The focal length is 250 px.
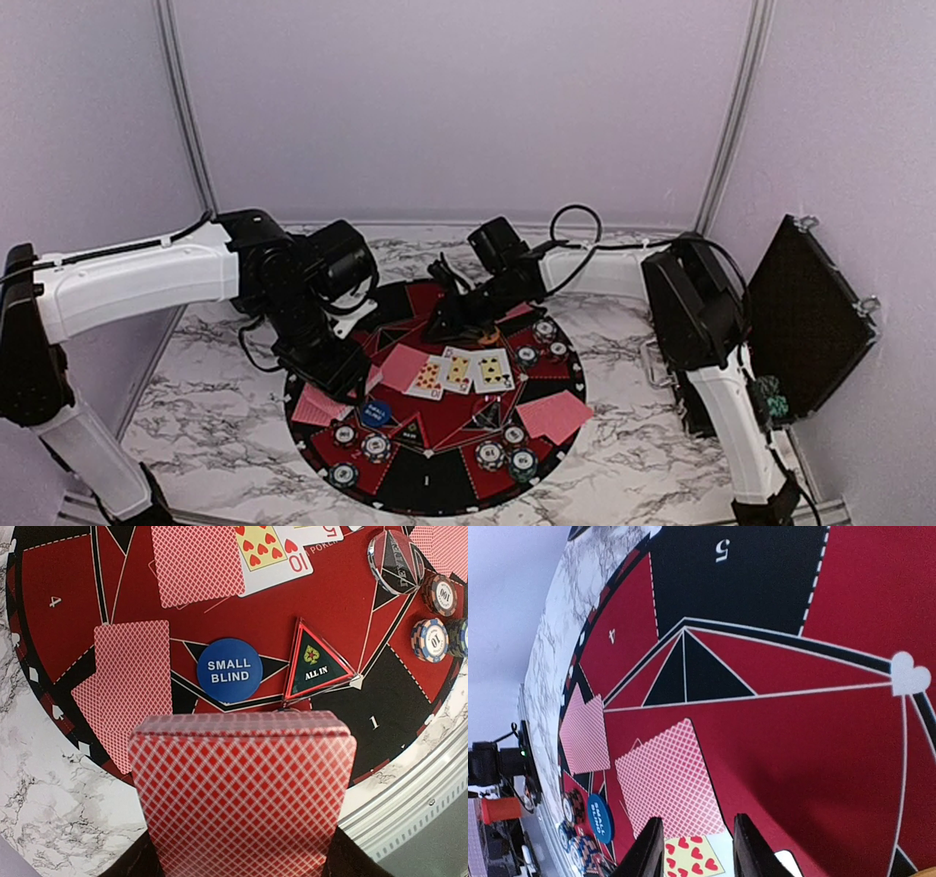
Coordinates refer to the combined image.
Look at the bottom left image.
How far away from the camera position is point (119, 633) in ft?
0.582

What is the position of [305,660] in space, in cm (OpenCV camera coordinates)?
(5.5, -3.1, 18.5)

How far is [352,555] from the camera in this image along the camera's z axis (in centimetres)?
16.9

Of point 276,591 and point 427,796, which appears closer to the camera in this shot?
point 276,591

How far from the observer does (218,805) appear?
0.067m

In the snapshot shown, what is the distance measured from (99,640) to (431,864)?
59.0 centimetres

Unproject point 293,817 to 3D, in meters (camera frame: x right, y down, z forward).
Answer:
(0.018, 0.035, 0.068)

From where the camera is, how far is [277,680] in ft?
0.631

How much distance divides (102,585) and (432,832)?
50.9 cm

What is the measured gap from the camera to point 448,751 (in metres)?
0.224

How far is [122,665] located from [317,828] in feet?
0.574

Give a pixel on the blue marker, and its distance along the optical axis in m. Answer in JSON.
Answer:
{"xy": [230, 671], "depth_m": 0.185}

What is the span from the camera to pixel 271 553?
167mm

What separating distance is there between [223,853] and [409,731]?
22.8 centimetres

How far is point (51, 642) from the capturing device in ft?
0.575

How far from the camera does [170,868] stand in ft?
0.253

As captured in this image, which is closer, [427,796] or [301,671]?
[301,671]

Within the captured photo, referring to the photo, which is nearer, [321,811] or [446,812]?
[321,811]
